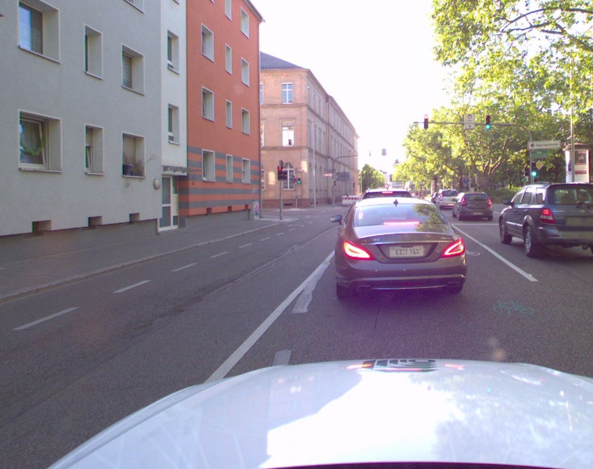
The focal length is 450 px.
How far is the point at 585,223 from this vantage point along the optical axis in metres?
8.37

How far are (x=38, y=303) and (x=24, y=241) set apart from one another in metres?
4.79

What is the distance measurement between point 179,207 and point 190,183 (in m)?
1.04

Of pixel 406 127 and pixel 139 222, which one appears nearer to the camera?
pixel 139 222

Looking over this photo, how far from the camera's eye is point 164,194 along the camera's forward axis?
18.5 meters

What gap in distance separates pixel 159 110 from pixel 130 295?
10751 millimetres

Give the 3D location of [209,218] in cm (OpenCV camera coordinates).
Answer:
(-373, -81, 2197)

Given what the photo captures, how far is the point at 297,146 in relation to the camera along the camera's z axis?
147ft

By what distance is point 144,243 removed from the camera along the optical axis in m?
15.4

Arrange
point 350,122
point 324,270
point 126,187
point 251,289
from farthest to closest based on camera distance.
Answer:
point 350,122
point 126,187
point 324,270
point 251,289

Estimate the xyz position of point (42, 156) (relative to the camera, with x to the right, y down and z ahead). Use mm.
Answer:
(-6147, -2008, 12765)

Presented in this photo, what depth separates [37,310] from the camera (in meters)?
7.49

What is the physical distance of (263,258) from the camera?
1156 cm

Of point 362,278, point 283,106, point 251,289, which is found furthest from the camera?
point 283,106

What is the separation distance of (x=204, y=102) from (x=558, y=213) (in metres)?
17.3

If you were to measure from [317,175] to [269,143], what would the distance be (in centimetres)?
734

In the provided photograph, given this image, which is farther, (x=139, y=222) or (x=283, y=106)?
(x=283, y=106)

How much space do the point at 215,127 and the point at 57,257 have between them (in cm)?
1110

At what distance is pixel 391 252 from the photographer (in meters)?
5.71

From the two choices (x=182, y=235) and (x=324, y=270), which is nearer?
(x=324, y=270)

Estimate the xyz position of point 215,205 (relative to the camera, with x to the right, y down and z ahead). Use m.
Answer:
(-3.51, -1.40, 22.09)

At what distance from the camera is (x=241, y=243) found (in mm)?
15340

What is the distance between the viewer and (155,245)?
48.5 ft
